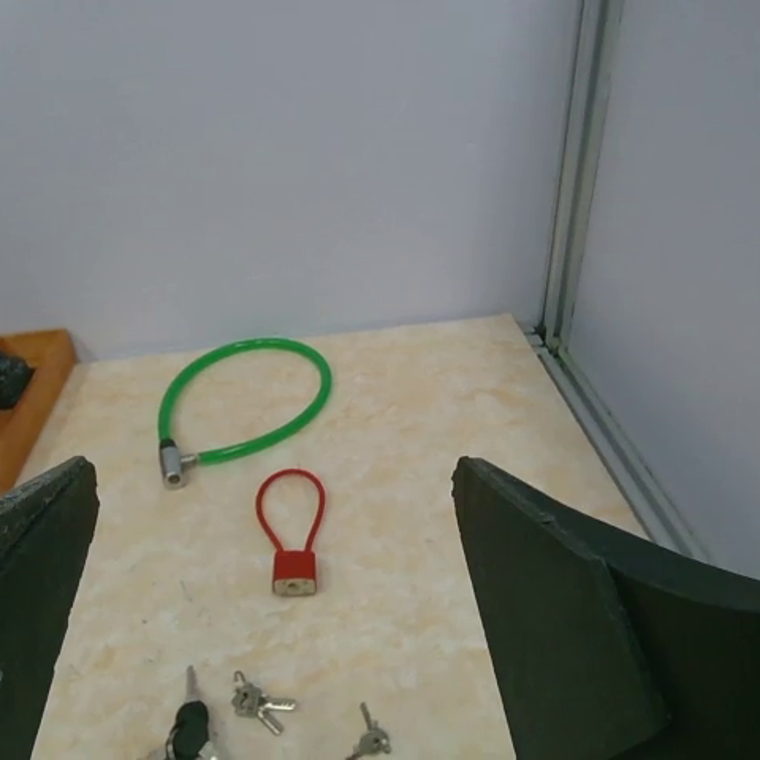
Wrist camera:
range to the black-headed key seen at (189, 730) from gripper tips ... 32.3 cm
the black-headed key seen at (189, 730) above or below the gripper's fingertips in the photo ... below
